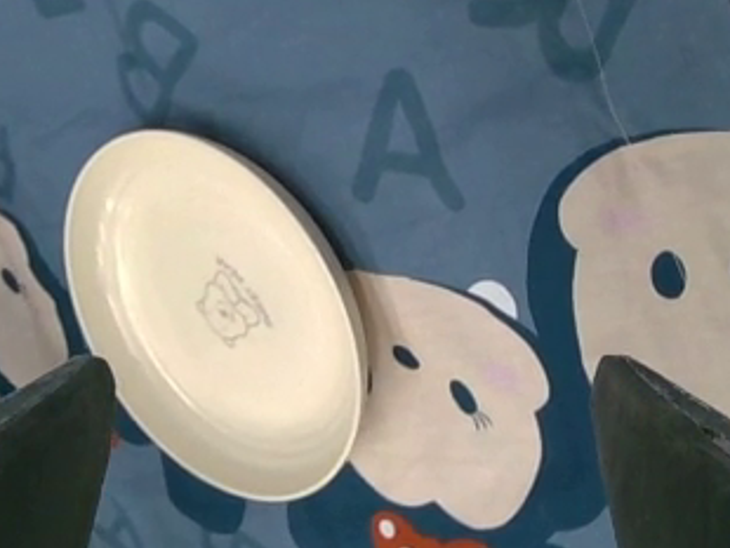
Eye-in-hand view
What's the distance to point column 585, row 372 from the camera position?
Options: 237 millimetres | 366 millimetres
366 millimetres
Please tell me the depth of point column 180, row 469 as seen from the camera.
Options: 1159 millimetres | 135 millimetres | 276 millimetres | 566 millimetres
566 millimetres
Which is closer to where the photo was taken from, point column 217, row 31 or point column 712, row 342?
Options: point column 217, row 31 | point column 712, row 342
point column 712, row 342
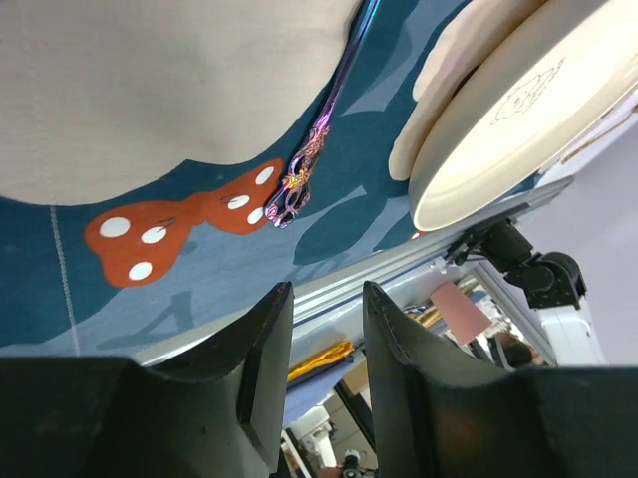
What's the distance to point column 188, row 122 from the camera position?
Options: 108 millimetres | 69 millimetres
108 millimetres
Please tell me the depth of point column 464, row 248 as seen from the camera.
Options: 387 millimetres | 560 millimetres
560 millimetres
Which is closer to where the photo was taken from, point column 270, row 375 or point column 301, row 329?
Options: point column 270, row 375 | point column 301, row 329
point column 270, row 375
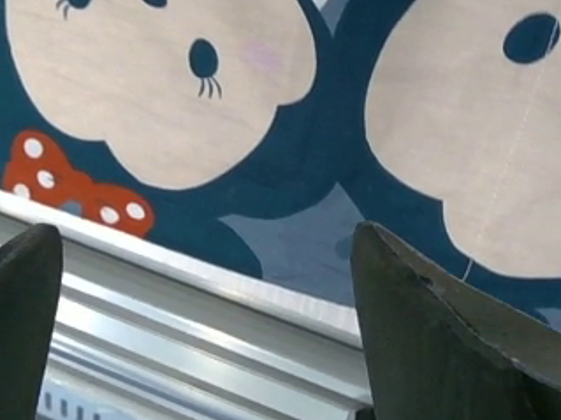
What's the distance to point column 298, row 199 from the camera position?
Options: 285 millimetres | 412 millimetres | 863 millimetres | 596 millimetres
285 millimetres
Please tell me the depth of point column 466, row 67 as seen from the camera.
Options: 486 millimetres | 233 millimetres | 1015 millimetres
233 millimetres
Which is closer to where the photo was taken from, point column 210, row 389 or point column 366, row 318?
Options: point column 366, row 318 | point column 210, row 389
point column 366, row 318
